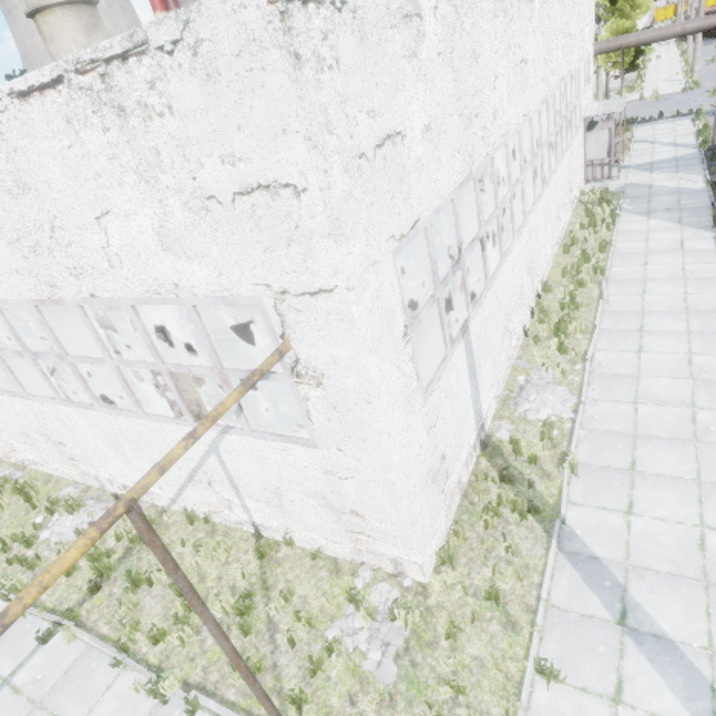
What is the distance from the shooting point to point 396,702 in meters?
6.54

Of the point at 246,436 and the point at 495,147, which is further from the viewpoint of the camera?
the point at 495,147

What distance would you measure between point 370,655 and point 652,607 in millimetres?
4044

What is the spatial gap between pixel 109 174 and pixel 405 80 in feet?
12.5

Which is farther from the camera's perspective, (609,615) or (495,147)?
(495,147)

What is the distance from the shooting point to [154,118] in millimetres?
5181

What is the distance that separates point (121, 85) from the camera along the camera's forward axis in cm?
512

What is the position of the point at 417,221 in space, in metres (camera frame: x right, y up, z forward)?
(0.84, 1.89, 6.83)

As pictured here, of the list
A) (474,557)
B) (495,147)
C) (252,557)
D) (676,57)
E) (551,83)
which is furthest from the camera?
(676,57)

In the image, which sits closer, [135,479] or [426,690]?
[426,690]

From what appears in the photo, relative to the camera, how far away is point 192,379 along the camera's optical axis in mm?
7815

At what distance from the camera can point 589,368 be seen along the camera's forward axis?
11525mm

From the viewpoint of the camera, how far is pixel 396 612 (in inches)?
289

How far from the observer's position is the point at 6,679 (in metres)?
8.32

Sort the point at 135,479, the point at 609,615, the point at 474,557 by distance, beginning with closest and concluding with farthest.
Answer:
1. the point at 609,615
2. the point at 474,557
3. the point at 135,479

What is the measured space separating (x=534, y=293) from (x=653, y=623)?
377 inches

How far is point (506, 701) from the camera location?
5945 millimetres

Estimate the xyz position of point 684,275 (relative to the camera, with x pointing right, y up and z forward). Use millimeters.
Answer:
(9490, 2394, 14074)

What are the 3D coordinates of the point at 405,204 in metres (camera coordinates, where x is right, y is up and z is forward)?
(0.63, 2.01, 6.46)

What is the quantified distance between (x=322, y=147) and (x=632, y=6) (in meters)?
31.7

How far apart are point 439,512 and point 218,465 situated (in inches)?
156

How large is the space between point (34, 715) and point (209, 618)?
5.07m

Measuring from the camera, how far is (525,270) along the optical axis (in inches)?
514
